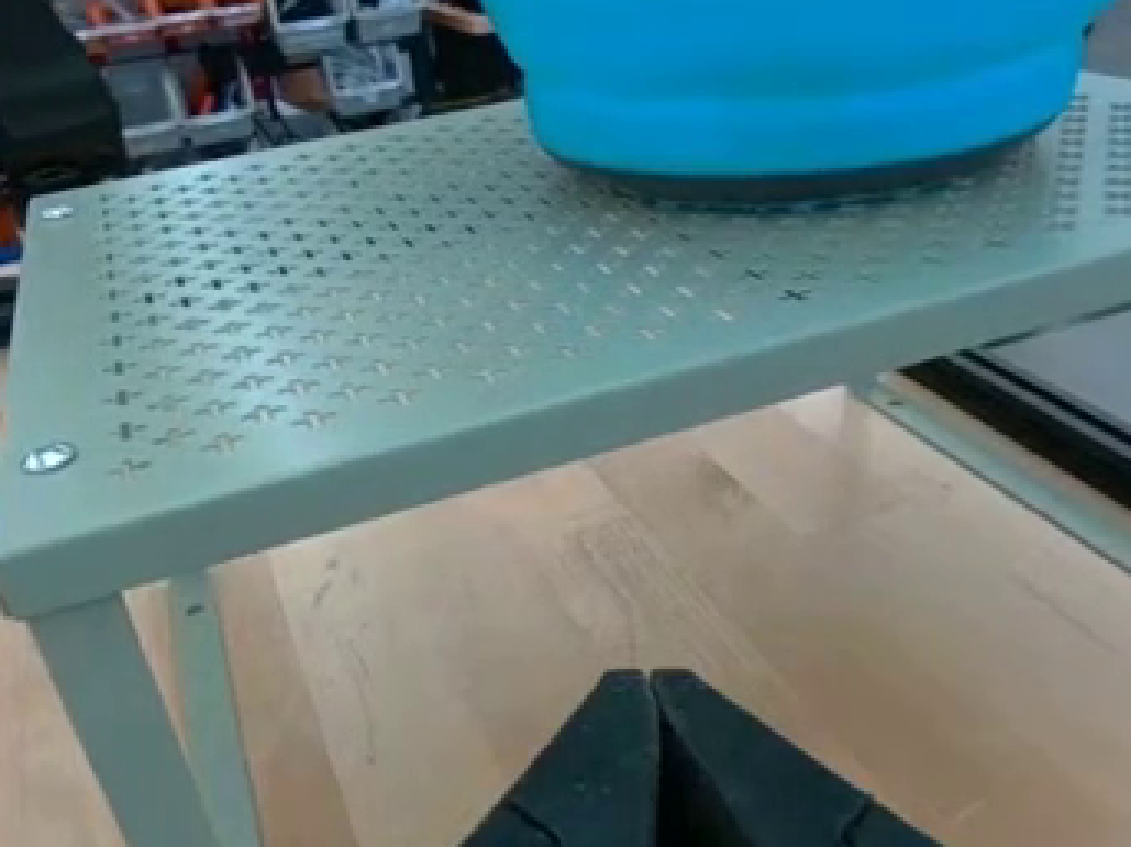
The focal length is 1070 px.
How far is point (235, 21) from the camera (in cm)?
212.6
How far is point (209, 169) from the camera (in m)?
0.349
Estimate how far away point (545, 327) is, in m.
0.210
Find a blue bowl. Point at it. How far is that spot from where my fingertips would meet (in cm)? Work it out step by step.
Where the fingertips would meet: at (641, 711), depth ≈ 10.9 cm
Blue bowl: at (736, 57), depth ≈ 22.0 cm
Ahead = object depth - fingertip depth = 22.0 - 10.9 = 11.1 cm
Right of the fingertips ≈ 3.1 cm
Down from the fingertips ≈ -11.7 cm
Distance = sqrt(ahead^2 + right^2 + down^2) = sqrt(11.1^2 + 3.1^2 + (-11.7)^2) = 16.4 cm
